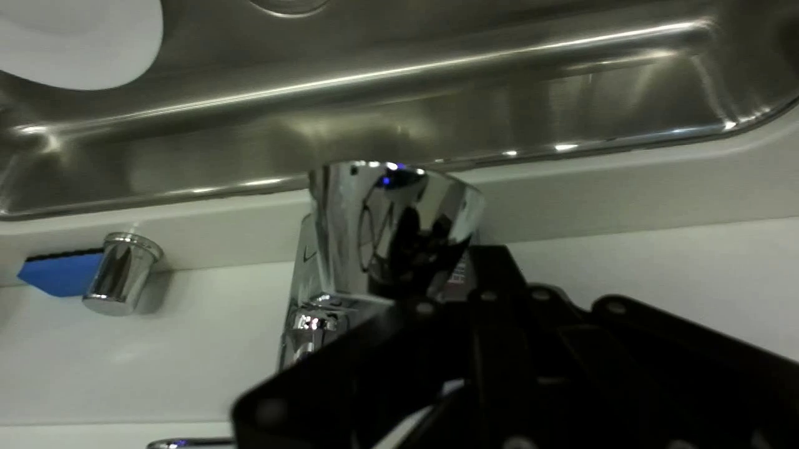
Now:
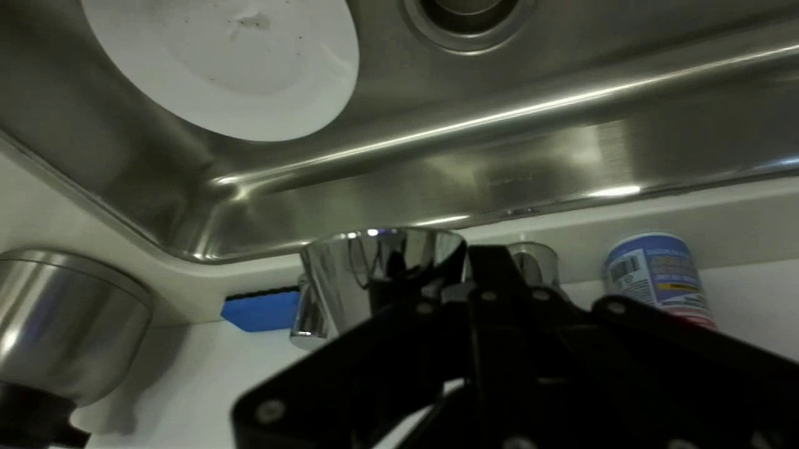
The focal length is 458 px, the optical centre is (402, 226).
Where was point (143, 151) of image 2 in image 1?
out of view
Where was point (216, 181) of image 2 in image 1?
[18, 129]
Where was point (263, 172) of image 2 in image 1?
[76, 123]
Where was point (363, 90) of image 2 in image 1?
[180, 42]
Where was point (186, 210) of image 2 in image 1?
out of view
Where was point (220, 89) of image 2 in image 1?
[10, 22]
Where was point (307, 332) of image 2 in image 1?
[102, 294]
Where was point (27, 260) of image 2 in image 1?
out of view
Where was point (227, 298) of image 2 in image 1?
[27, 259]
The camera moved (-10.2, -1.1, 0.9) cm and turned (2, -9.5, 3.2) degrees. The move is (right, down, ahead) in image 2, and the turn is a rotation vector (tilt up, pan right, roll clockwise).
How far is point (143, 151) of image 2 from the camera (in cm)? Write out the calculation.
Match in image 1: out of view, so can't triangulate
Depth by eye ≈ 47.7 cm
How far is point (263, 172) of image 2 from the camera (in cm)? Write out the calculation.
Match in image 1: (76, 123)
Lens distortion: small
Without the rotation = (76, 123) rotated by (-2, 9.5, -3.2) degrees = (177, 163)
Parallax in x = 177 - 263 = -86 px
Pixels from centre = 177 - 402 = -225 px
Depth = (focal length · move right - pixels from centre · move ahead) / parallax = (458 · (-10.2) - (-225) · 0.9) / (-86) = (-4671.6 - (-202.5)) / (-86) = -4469.1 / (-86) = 52.0 cm
